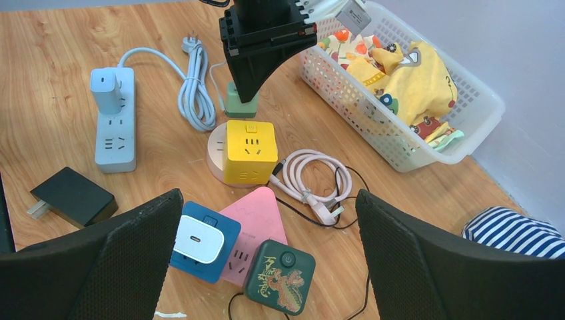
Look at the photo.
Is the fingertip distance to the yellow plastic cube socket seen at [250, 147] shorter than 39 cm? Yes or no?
yes
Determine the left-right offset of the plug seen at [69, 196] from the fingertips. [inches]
left 8.8 in
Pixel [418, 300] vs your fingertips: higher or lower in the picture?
lower
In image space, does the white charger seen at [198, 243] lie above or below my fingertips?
below
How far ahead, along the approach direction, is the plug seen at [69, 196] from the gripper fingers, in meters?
0.087 m
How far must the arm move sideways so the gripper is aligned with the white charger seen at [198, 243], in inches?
left 2.2 in
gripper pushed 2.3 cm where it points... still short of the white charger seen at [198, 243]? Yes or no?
no
